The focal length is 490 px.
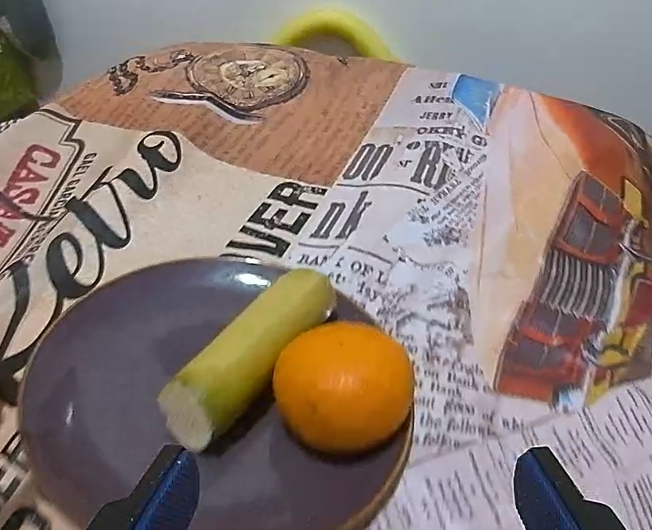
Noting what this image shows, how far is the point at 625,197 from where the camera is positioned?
38.4cm

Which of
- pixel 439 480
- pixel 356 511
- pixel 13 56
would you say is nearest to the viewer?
pixel 356 511

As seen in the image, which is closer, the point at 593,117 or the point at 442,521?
the point at 442,521

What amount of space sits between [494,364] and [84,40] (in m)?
1.521

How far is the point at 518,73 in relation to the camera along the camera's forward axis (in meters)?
1.111

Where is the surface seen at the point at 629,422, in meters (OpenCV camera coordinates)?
(0.165, 0.081, 0.220)

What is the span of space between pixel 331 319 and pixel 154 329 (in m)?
0.098

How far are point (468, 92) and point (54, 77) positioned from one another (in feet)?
4.721

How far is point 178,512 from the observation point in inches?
3.48

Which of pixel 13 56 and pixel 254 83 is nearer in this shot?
pixel 254 83

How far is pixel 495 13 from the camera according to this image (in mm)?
1031

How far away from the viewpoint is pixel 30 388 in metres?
0.202

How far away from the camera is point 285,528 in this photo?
0.174m

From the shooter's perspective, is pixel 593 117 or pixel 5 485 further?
pixel 593 117

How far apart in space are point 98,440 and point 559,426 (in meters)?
0.229

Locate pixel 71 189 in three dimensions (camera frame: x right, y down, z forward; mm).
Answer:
(-216, -70, 377)

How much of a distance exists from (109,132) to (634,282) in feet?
1.525

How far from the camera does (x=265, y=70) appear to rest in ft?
1.666

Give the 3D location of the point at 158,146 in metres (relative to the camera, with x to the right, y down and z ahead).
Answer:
(-0.141, -0.103, 0.394)

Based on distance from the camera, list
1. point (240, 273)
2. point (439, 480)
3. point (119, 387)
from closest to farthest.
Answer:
point (439, 480) < point (119, 387) < point (240, 273)

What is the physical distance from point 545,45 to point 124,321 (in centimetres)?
116.9

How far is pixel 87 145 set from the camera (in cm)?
41.9

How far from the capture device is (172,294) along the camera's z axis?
27.7cm
